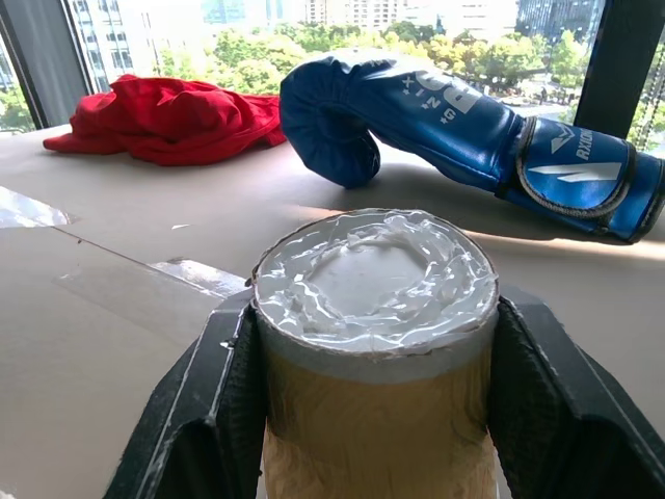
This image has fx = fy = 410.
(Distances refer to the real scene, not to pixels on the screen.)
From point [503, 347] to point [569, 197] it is nine inches.
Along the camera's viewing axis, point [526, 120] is twelve inches out.
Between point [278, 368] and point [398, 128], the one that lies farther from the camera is point [398, 128].
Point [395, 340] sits three inches from the camera.
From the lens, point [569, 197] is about ten inches away.
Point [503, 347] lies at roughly three inches from the camera.
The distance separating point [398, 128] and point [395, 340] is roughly nine inches.
